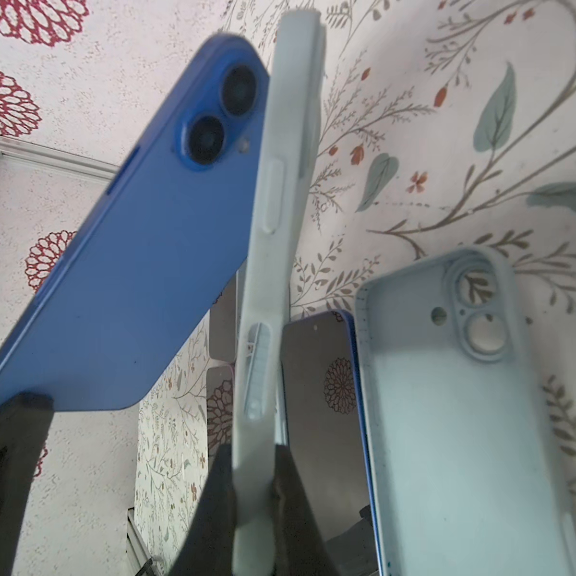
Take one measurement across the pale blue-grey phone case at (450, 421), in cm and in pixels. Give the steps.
Real span ~ 7.5 cm
Edge pixels: (364, 433), (545, 409)
Apparent span = sqrt((545 - 364)**2 + (433 - 409)**2) = 183 px
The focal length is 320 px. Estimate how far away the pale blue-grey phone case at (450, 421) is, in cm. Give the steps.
Distance = focal length * real span / apparent span = 320 * 7.5 / 183 = 13.1 cm
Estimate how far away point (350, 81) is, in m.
0.211
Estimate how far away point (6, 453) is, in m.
0.115
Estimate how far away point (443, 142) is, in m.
0.152
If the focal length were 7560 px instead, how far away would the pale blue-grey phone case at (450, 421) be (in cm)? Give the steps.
Distance = focal length * real span / apparent span = 7560 * 7.5 / 183 = 309.8 cm
